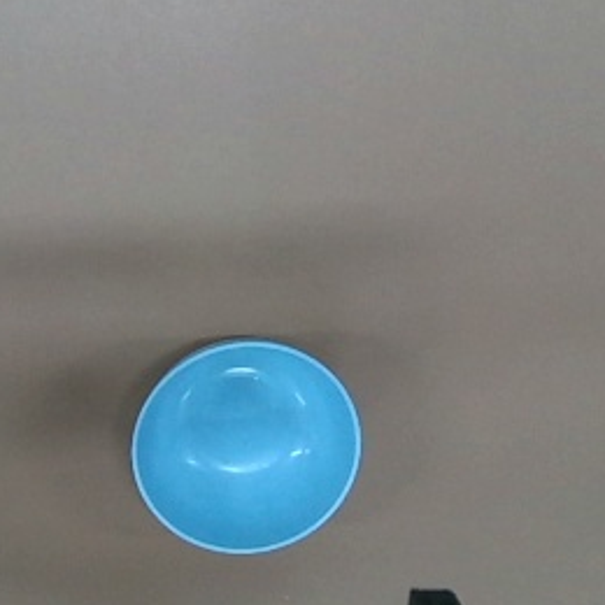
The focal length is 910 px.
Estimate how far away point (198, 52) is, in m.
0.523
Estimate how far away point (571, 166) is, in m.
0.555
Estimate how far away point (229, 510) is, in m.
0.562
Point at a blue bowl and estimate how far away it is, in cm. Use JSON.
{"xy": [250, 429], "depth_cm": 57.1}
